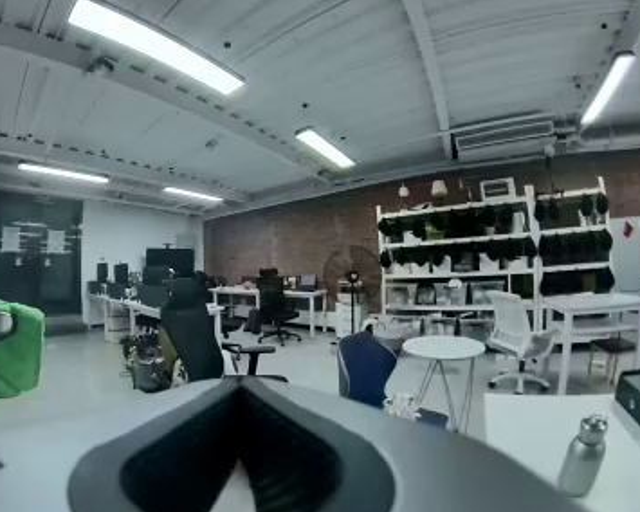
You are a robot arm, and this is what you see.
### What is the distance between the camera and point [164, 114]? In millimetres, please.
~2405 millimetres

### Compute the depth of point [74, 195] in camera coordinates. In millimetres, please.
~3551 millimetres

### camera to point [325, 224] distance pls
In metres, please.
~5.170 metres

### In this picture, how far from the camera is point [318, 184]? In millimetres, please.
~5165 millimetres

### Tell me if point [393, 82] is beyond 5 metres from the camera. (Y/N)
N

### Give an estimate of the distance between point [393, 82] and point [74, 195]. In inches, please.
~208.3 inches

